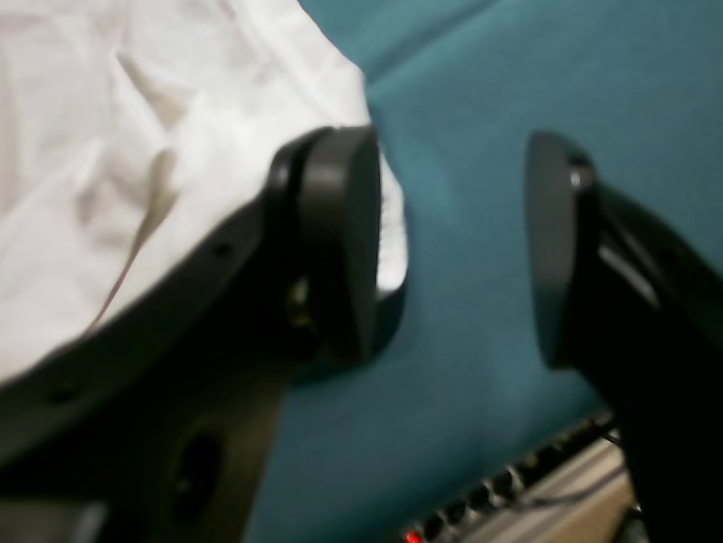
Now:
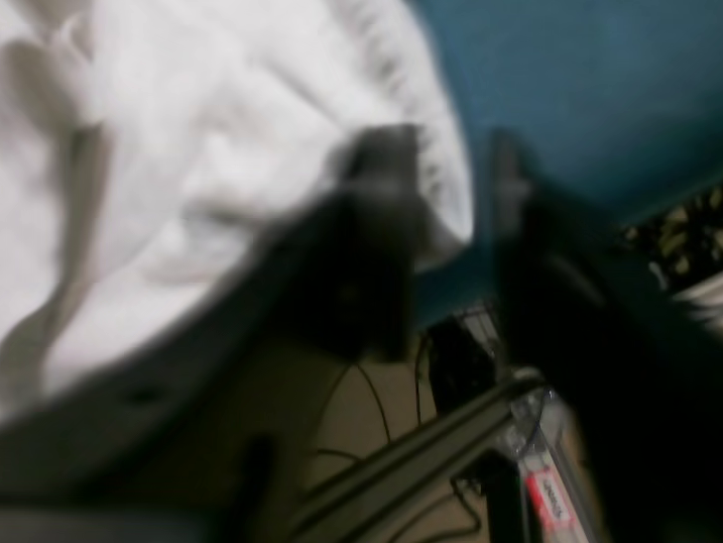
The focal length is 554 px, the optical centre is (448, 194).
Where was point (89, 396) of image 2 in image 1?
on the gripper
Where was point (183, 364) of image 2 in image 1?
on the gripper
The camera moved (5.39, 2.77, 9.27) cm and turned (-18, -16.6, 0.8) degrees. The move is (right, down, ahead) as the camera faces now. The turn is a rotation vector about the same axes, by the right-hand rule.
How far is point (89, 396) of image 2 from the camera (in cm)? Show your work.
In image 1: it moves with the camera, so can't triangulate
Depth by eye: about 5.5 cm
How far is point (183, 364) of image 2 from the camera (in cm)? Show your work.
In image 1: it moves with the camera, so can't triangulate
Depth by eye: about 6.0 cm
